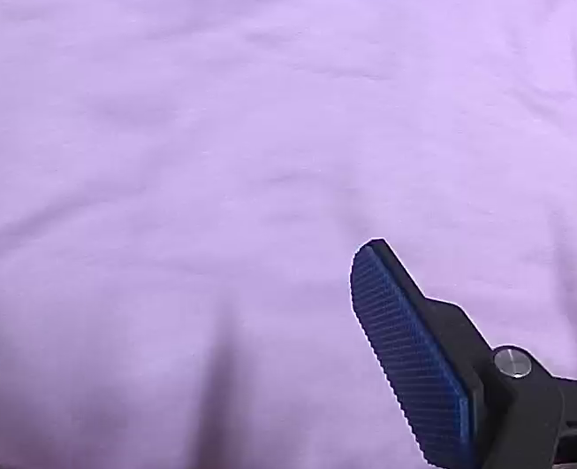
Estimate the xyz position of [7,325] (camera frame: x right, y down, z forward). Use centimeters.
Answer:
(-9.7, 3.7, 17.6)

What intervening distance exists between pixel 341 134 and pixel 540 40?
17.0cm

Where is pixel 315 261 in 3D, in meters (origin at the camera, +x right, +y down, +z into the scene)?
(0.011, 0.011, 0.225)

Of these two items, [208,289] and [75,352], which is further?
[208,289]

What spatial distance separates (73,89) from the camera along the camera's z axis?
0.202 meters

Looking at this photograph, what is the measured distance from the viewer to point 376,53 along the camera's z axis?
259mm

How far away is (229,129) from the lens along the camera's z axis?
223mm

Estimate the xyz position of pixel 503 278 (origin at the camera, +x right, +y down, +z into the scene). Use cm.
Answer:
(10.8, 2.6, 25.8)

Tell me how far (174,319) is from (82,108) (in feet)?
0.299

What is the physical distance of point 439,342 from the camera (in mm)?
94

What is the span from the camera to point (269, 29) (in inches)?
9.45

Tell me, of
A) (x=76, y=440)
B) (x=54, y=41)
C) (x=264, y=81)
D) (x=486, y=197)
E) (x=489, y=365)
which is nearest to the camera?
(x=489, y=365)

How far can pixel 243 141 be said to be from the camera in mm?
224

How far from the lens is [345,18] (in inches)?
10.12

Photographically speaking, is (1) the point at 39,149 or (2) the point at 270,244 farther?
(2) the point at 270,244

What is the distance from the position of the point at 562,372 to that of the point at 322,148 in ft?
0.587

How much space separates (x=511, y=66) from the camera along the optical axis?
0.291 meters

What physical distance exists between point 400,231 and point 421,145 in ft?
0.147

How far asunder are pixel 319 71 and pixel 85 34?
10.8cm

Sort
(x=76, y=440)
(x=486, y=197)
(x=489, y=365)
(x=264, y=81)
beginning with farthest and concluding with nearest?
(x=486, y=197)
(x=264, y=81)
(x=76, y=440)
(x=489, y=365)

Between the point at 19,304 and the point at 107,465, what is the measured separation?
0.068m

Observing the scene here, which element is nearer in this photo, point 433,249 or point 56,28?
point 56,28

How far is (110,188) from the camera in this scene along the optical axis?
7.89 inches
